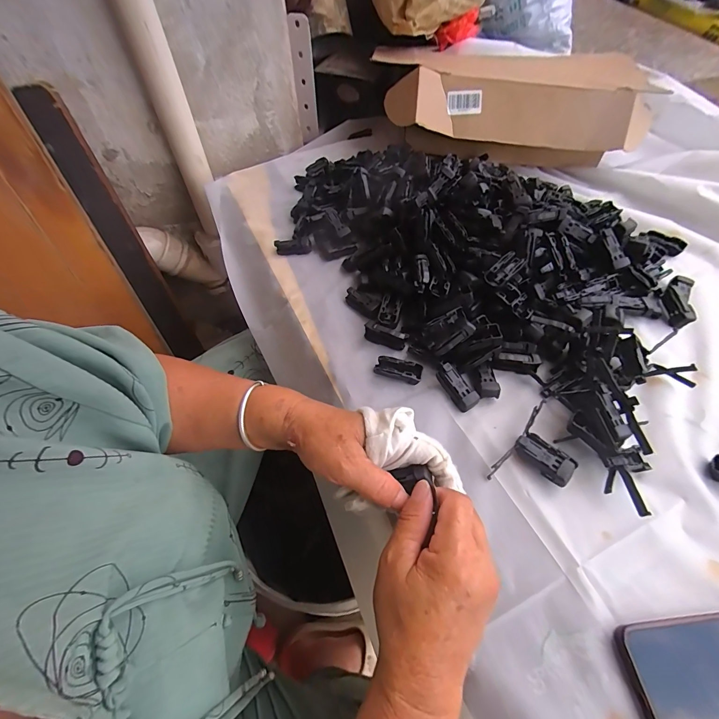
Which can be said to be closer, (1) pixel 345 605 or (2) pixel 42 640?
(2) pixel 42 640

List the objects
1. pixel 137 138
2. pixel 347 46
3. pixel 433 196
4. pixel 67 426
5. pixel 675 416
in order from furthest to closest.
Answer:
pixel 347 46 → pixel 137 138 → pixel 433 196 → pixel 675 416 → pixel 67 426

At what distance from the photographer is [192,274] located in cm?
74.1

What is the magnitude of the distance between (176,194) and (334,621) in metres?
0.860

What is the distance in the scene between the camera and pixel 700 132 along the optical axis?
57.4 centimetres

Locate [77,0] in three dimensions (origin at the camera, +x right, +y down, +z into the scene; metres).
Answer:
(-0.356, -0.453, 0.449)

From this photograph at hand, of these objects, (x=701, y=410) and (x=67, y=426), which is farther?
(x=701, y=410)

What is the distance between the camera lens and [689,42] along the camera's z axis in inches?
39.06

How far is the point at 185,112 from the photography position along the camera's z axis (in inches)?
21.34

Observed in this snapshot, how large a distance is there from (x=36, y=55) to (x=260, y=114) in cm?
29.6

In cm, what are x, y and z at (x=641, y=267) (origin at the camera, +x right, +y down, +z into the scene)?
(33.1, -10.9, 41.9)

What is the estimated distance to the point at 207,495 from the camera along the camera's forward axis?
0.295 m

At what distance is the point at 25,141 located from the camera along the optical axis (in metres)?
0.485

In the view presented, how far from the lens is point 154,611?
20.6 cm

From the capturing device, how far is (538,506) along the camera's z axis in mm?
297

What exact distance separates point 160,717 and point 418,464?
205 mm

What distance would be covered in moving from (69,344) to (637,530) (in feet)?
1.419

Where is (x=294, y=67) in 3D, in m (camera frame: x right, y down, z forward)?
(-0.110, -0.493, 0.601)

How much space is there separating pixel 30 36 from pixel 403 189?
50.7 cm

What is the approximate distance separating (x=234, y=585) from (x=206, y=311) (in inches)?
30.31

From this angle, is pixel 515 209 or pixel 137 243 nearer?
pixel 515 209

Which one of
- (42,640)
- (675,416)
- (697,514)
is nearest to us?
(42,640)

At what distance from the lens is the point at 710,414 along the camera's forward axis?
1.106 ft
